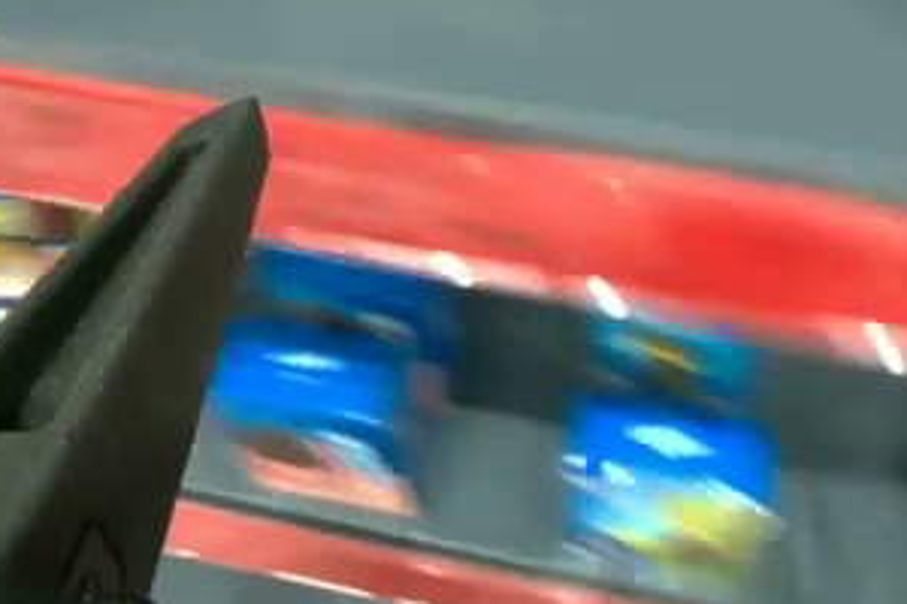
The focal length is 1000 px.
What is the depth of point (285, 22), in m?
0.263
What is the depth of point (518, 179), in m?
0.243
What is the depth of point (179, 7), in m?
0.267
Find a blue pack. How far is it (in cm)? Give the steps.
Location: (663, 466)
Edges: (566, 490), (772, 490)
Apparent size = 772 - 566 = 206 px
True size ≈ 9.6 cm
Depth = focal length * true size / apparent size = 1000 * 9.6 / 206 = 46.6 cm
